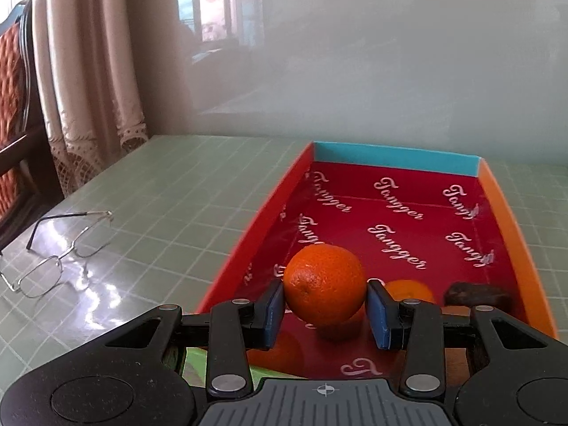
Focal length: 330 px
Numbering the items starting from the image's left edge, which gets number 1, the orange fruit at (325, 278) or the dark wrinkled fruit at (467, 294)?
the orange fruit
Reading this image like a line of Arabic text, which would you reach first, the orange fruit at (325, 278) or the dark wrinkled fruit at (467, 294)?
the dark wrinkled fruit
